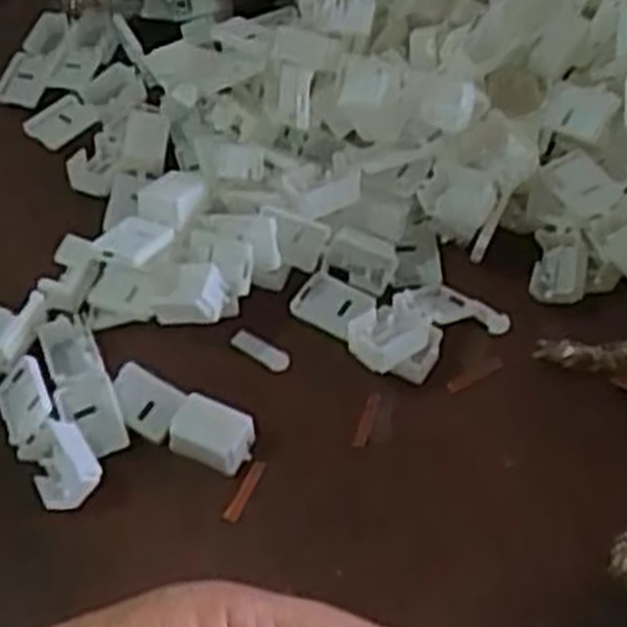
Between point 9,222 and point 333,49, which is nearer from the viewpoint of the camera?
point 333,49

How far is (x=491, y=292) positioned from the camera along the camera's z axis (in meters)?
0.37

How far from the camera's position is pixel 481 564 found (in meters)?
0.31

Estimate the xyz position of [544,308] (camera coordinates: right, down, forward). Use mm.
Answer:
(86, -2, 360)

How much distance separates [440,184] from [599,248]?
0.06m

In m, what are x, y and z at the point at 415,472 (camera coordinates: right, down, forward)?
(0.034, 0.053, 0.327)

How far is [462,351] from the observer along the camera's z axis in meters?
0.35

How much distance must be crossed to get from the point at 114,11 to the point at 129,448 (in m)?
0.22

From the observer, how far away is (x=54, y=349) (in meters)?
0.36

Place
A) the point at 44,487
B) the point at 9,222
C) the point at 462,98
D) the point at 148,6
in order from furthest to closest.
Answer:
the point at 9,222 > the point at 148,6 > the point at 462,98 > the point at 44,487

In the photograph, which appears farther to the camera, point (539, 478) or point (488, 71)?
point (488, 71)

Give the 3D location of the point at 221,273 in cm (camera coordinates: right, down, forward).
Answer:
(-3.2, -1.4, 34.4)

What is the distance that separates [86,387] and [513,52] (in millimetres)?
204

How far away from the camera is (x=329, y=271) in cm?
37.0

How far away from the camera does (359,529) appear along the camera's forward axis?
1.045ft

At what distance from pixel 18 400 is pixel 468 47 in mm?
210

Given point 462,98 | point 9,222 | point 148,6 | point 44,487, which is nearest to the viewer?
point 44,487

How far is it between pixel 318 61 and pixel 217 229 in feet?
0.26

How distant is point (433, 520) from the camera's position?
0.32 metres

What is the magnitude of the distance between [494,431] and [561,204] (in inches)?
3.68

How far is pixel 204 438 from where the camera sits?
32.5 cm

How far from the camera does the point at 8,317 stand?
35.1 centimetres

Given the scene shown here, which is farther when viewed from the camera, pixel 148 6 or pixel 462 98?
pixel 148 6
